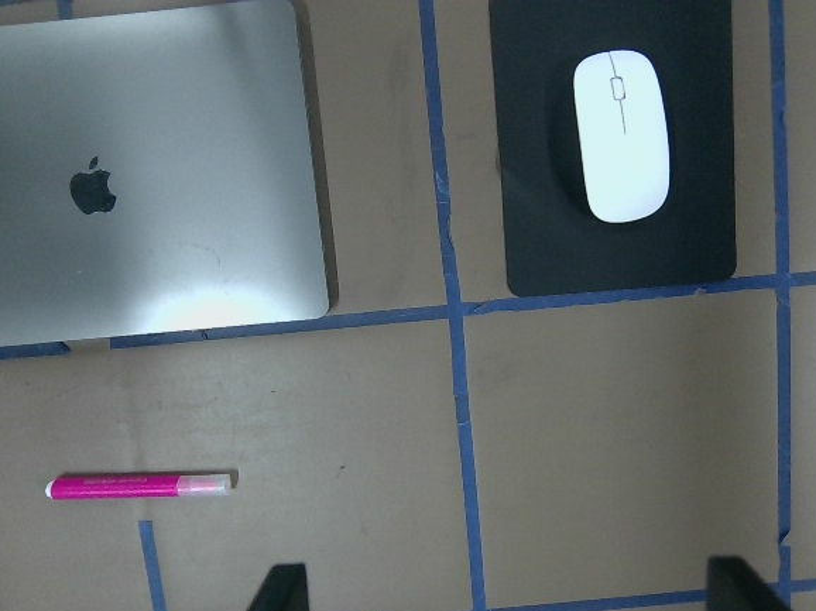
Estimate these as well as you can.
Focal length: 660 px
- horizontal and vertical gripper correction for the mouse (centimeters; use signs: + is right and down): [+9.8, -16.0]
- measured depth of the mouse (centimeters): 43.6
